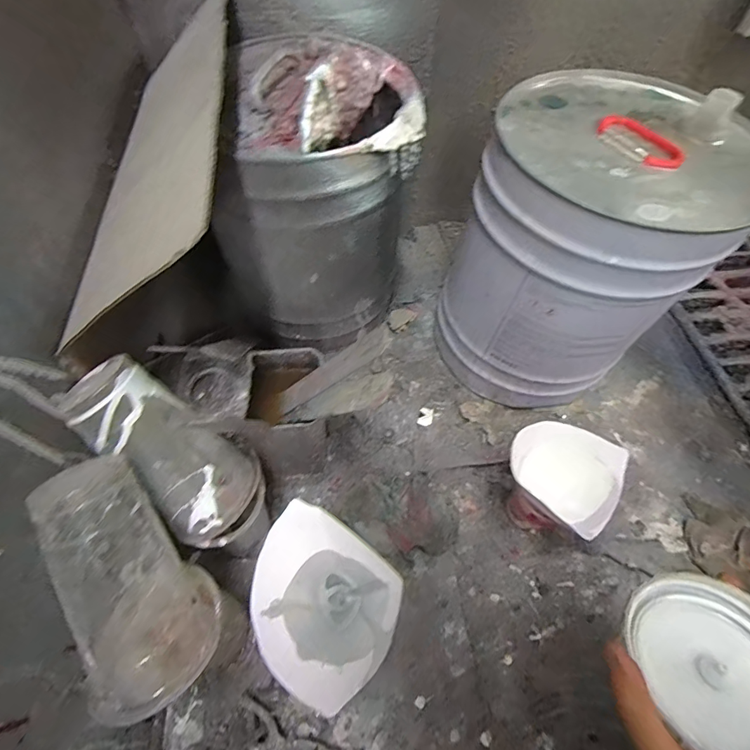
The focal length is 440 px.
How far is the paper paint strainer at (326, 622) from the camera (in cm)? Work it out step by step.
Endpoints: (256, 562), (385, 658)
Real size ≈ 13.5 cm
Apparent size = √((385 - 256)² + (658 - 562)²) = 161 px
Depth = focal length × real size / apparent size = 440 × 13.5 / 161 = 36.9 cm
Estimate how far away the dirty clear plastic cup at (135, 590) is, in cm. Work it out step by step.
Endpoints: (86, 459), (163, 709)
Real size ≈ 18.7 cm
Apparent size = √((163 - 86)² + (709 - 459)²) = 262 px
Depth = focal length × real size / apparent size = 440 × 18.7 / 262 = 31.4 cm
